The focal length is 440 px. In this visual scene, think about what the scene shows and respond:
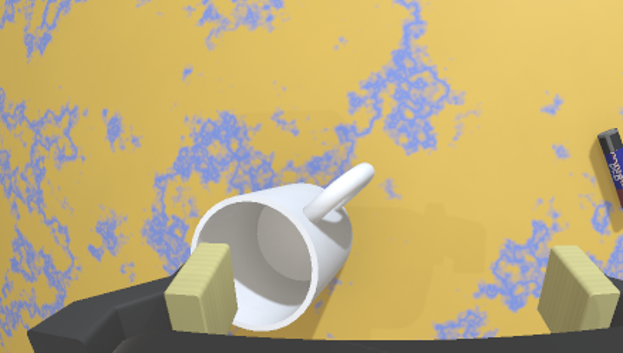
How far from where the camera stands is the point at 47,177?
359 millimetres

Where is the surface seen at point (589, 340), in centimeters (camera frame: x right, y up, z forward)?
(3.8, -2.3, 4.9)

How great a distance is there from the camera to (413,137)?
269 millimetres

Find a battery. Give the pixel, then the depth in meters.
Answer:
(619, 168), 0.220 meters

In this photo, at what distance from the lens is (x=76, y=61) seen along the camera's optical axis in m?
0.34

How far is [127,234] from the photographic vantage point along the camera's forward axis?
0.33 m

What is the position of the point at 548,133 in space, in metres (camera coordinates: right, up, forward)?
(0.146, 0.029, 0.245)

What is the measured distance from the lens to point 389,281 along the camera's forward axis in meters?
0.28

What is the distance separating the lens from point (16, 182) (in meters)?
0.37

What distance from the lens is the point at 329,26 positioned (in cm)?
28.0

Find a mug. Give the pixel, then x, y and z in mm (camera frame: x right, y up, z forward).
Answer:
[280, 246], at (-21, -47, 293)

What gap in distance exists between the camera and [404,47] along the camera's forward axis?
267 millimetres
